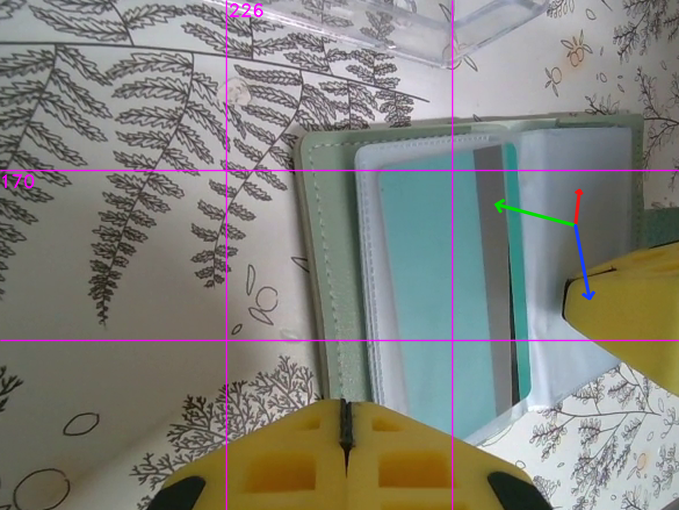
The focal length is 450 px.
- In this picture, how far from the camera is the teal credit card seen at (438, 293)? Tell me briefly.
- Around 12.8 cm.
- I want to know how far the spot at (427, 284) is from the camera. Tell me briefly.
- 12.6 cm or so.
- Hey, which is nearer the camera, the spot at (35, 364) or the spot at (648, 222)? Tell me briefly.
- It's the spot at (35, 364).
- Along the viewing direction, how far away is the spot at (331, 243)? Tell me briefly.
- About 11.3 cm.
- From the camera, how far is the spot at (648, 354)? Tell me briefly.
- About 12.8 cm from the camera.
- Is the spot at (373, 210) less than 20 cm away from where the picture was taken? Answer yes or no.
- Yes.
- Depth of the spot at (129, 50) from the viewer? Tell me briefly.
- It's about 8.7 cm away.
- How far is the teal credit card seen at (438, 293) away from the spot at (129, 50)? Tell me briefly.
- Best guess: 9.4 cm.
